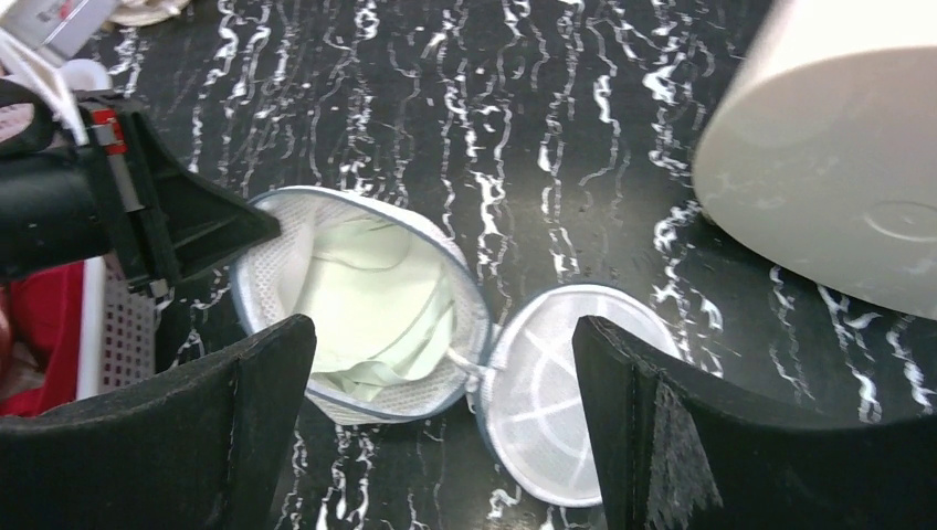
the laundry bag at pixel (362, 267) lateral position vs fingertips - 6.6cm to the left
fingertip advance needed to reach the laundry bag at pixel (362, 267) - 14.1cm
